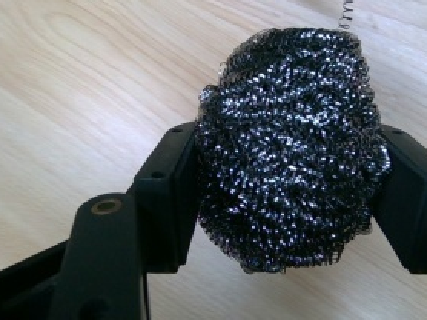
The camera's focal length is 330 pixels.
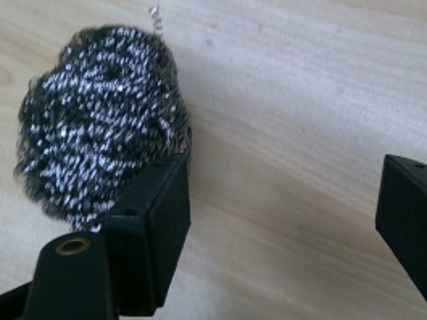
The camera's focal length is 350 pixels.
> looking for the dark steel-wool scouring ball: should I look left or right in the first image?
right
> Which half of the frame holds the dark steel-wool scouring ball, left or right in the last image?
left
